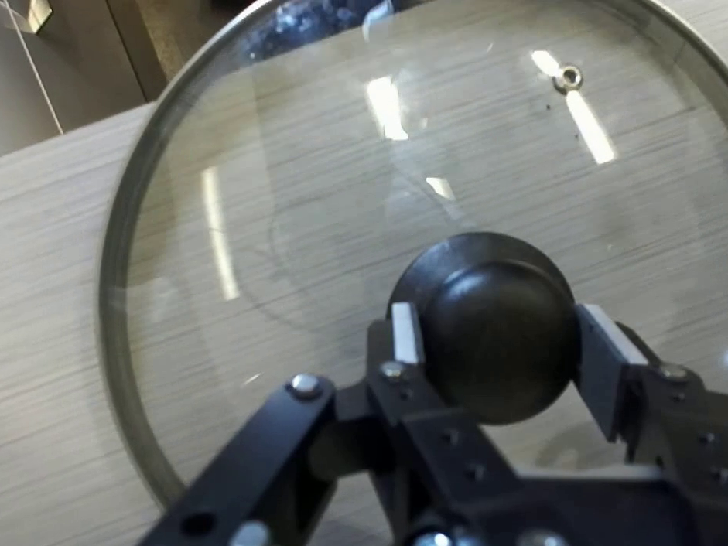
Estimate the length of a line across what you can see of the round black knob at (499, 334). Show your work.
Real size: about 5.6 cm
Opposite edges: (449, 237), (540, 411)
Size in the image = sqrt((540 - 449)^2 + (411 - 237)^2) = 196 px
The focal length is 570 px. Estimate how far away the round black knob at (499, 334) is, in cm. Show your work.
Distance from the camera = focal length * real size / size in the image = 570 * 5.6 / 196 = 16.3 cm
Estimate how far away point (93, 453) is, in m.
0.22
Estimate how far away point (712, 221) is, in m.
0.22
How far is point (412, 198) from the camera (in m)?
0.21
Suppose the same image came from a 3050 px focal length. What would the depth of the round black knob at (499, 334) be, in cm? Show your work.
Distance from the camera = focal length * real size / size in the image = 3050 * 5.6 / 196 = 87.1 cm
